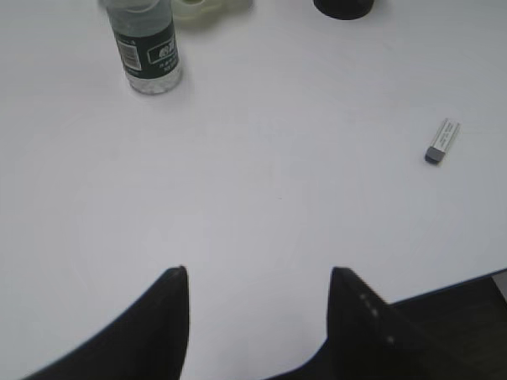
1. In gripper terms, how much left/right and up/down until the tool tip points at the bottle seen at (141, 23)?
It needs 9.8 cm to the left and 7.7 cm up.
2. Along the tool's pointing axis, how far past the tip is the bottle seen at (141, 23)?
Still 29.2 cm.
